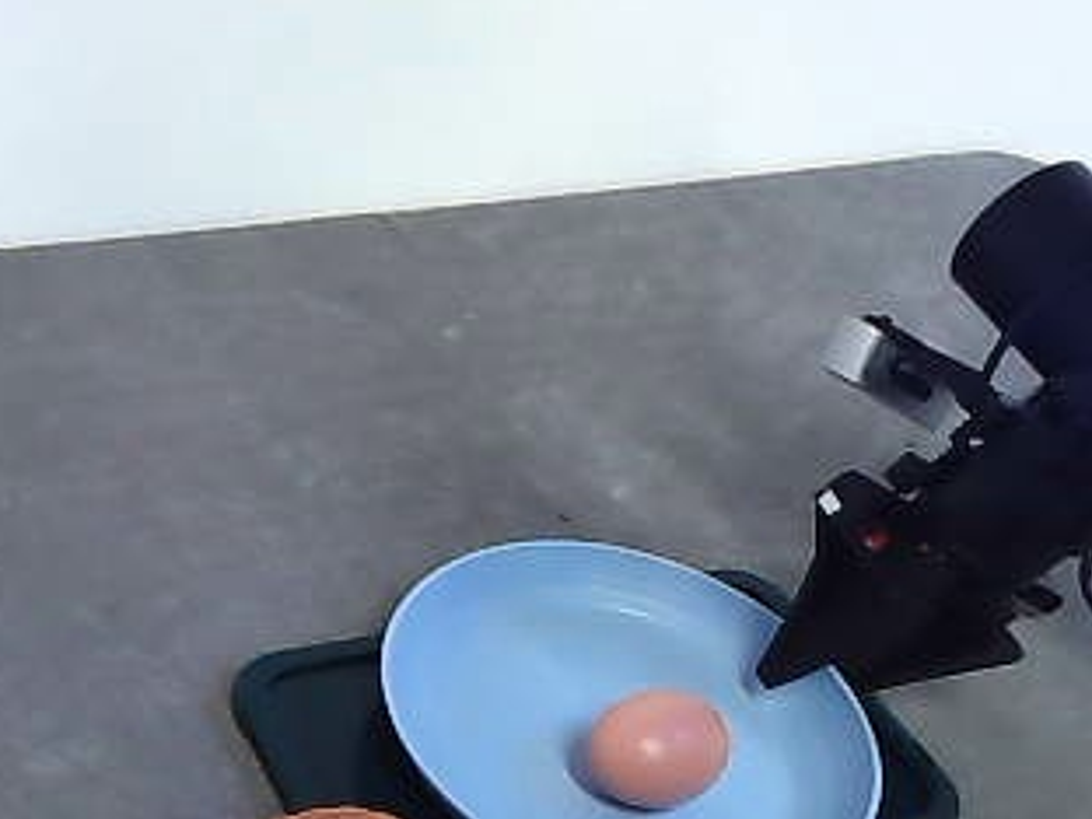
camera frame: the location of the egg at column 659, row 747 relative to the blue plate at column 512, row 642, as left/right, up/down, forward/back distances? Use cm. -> right 5.2 cm, down 3.8 cm, back 7.1 cm
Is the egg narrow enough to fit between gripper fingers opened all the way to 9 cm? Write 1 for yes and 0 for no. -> 1
